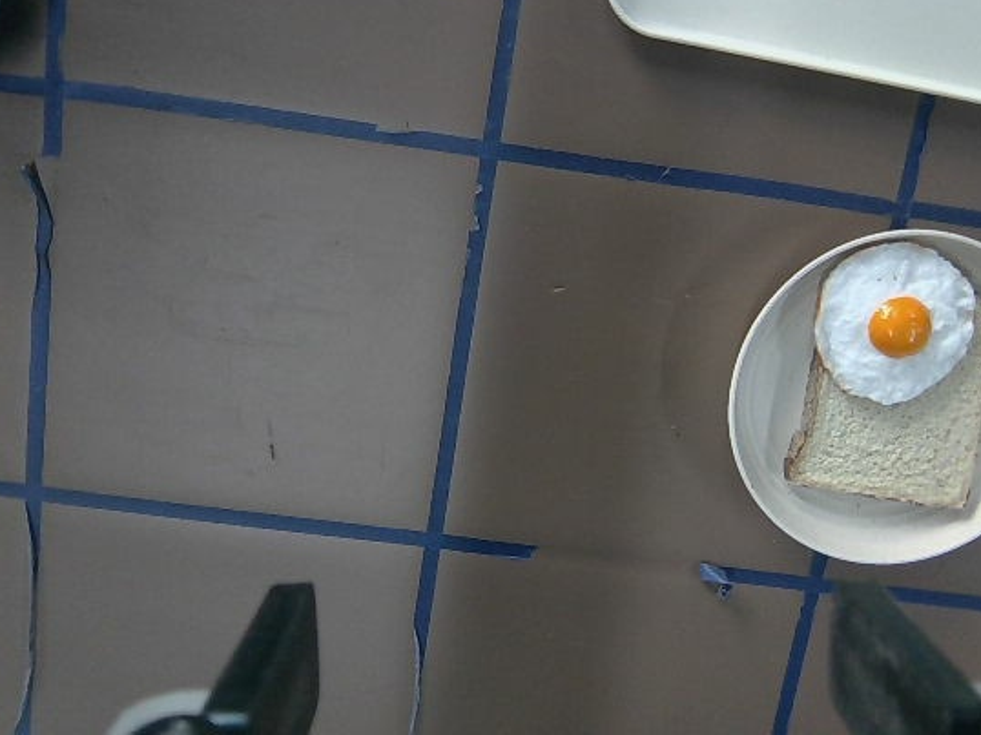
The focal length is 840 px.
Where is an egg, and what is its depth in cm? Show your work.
Pixel: (894, 314)
Edge pixels: (834, 378), (948, 263)
Size in the image = √((948 - 834)² + (378 - 263)²) = 162 px
Actual size ≈ 9.0 cm
Depth = focal length × actual size / size in the image = 840 × 9.0 / 162 = 46.7 cm
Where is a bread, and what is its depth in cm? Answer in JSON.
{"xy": [910, 451], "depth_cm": 49.6}
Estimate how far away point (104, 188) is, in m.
0.47
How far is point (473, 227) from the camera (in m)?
0.48
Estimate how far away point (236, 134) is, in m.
0.47
